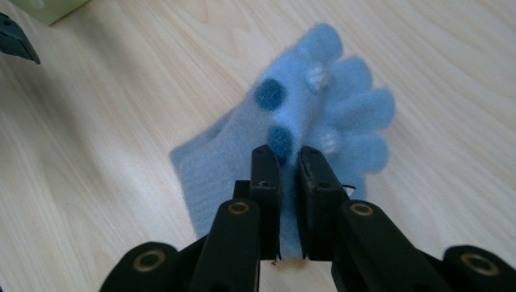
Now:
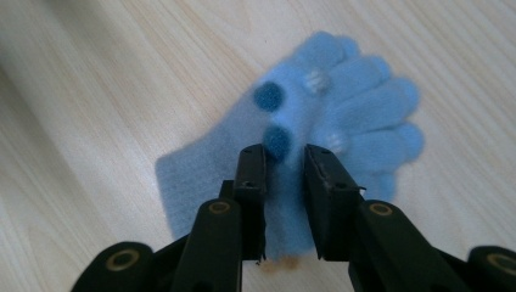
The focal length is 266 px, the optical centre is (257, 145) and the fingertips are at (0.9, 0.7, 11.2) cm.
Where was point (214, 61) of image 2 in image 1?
[211, 79]
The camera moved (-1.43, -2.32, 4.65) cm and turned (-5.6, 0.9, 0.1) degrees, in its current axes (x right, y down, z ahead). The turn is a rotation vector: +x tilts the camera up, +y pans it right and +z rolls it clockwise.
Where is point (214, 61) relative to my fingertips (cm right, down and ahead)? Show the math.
Match in image 1: (211, 79)
Lens distortion: small
With the camera's turn undone = (211, 79) rotated by (5.6, -0.9, -0.1) degrees = (205, 50)
Shift in y = 50 - 61 = -11 px
Pixels from centre = 50 - 145 = -95 px
Depth = (focal length * move down - pixels from centre * move ahead) / shift = (266 * (-2.32) - (-95) * 4.65) / (-11) = (-617.12 - (-441.75)) / (-11) = -175.37 / (-11) = 15.9 cm
Right of the camera = (x - centre x) * depth / focal length = (214 - 257) * 15.9 / 266 = -2.6 cm
Down from the camera = (y - centre y) * depth / focal length = (61 - 145) * 15.9 / 266 = -5.0 cm
Offset = (right, down, depth) - fingertips = (-2.6, -5.0, 15.9) - (0.9, 0.7, 11.2) = (-3.5, -5.7, 4.7) cm
Between the fingers? no
